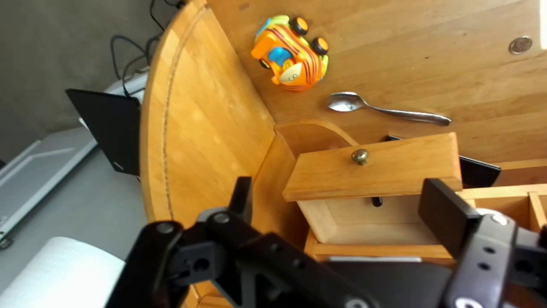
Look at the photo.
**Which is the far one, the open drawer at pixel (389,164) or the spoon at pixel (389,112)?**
Looks like the spoon.

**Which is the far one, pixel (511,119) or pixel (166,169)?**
Looks like pixel (511,119).

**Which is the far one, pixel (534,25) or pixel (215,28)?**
Looks like pixel (215,28).

